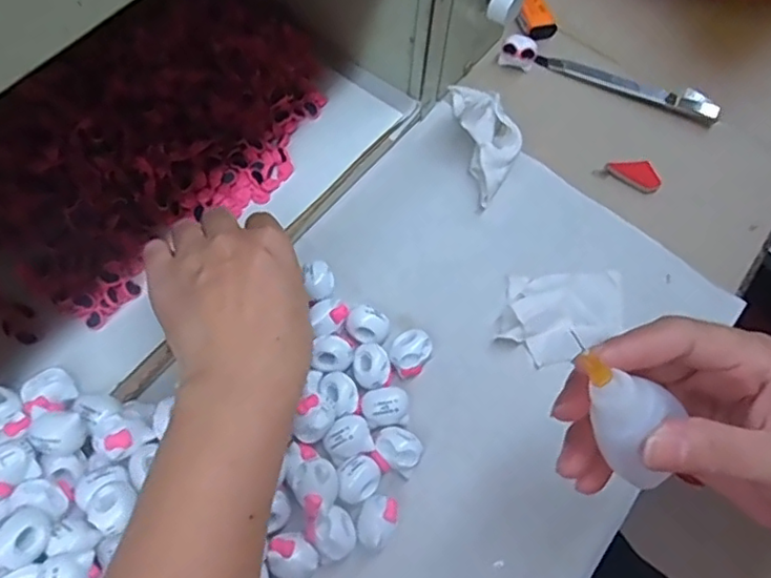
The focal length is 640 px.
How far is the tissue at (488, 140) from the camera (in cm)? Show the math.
Opposite edges: (452, 85), (486, 208)
Actual size ≈ 8.3 cm
Apparent size = sqrt((486 - 452)^2 + (208 - 85)^2) = 128 px
Depth = focal length * actual size / apparent size = 640 * 8.3 / 128 = 41.5 cm
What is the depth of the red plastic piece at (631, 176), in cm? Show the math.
Opposite edges: (609, 162), (657, 190)
Actual size ≈ 3.8 cm
Apparent size = sqrt((657 - 609)^2 + (190 - 162)^2) = 56 px
Depth = focal length * actual size / apparent size = 640 * 3.8 / 56 = 43.4 cm
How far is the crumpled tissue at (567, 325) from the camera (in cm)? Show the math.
Opposite edges: (496, 322), (623, 322)
Actual size ≈ 7.6 cm
Apparent size = 623 - 496 = 127 px
Depth = focal length * actual size / apparent size = 640 * 7.6 / 127 = 38.3 cm
